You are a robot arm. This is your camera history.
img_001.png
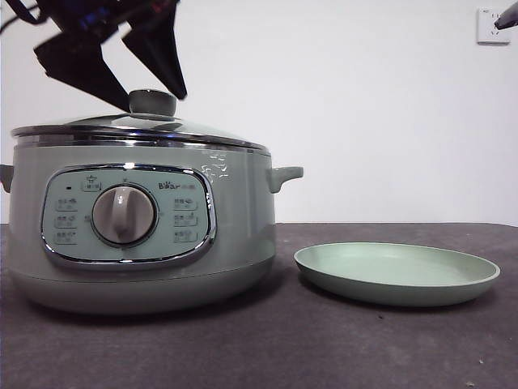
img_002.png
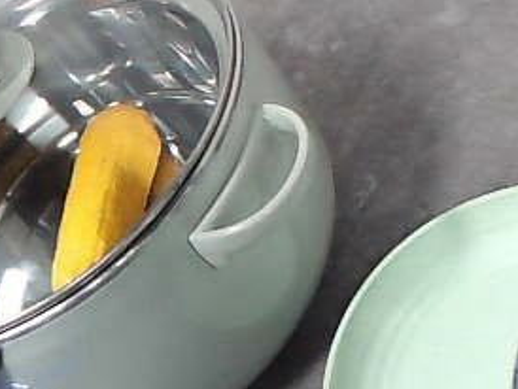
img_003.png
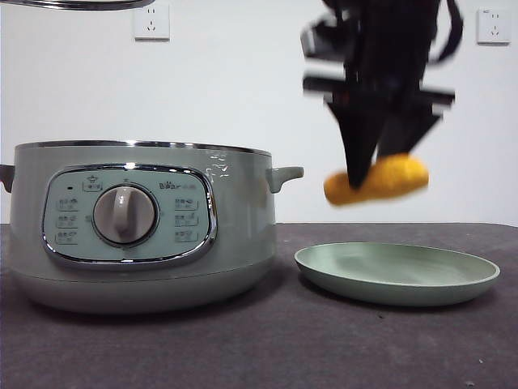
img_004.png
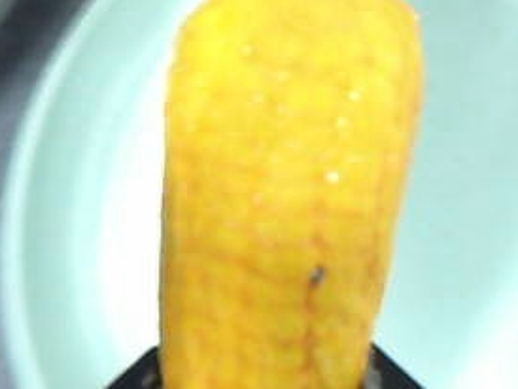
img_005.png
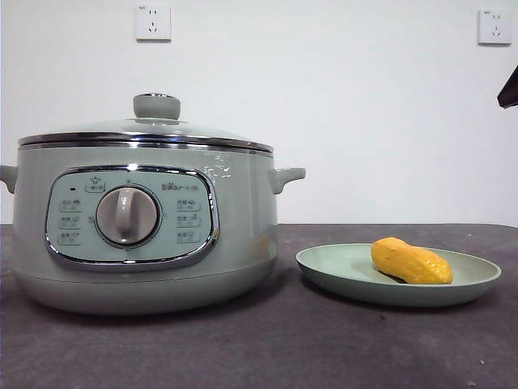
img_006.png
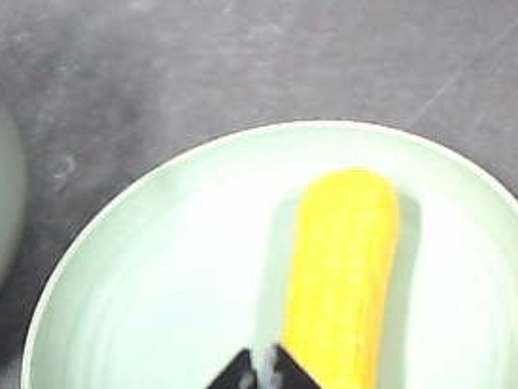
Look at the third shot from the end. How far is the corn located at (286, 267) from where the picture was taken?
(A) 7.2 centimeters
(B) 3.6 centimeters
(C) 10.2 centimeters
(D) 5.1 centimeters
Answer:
C
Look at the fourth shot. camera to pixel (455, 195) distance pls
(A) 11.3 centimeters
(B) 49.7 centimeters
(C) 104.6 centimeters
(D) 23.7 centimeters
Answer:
D
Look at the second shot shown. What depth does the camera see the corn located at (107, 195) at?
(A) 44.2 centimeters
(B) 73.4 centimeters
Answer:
A
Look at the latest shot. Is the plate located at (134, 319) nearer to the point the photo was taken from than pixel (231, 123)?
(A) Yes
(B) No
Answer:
A
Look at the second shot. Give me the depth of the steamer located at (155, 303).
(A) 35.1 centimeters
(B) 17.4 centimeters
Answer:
A
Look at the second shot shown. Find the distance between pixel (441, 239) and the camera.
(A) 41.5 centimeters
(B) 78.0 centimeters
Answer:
A
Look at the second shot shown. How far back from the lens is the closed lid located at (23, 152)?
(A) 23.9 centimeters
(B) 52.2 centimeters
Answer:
B
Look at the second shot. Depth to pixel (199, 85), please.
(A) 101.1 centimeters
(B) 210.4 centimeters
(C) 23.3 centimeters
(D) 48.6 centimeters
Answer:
D
